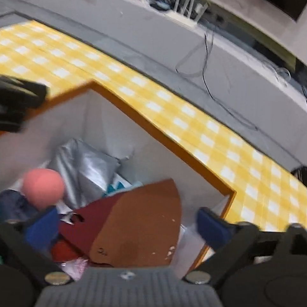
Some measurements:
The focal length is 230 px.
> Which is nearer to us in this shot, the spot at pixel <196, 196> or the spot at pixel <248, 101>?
The spot at pixel <196, 196>
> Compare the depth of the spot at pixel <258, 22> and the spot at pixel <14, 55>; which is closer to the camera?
The spot at pixel <14, 55>
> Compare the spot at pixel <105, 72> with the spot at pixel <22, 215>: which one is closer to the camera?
The spot at pixel <22, 215>
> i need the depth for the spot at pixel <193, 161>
0.247 m
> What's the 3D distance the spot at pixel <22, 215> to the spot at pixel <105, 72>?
0.355 m
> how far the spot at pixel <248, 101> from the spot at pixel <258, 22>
0.491 m
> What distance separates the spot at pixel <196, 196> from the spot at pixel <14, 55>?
0.445 m
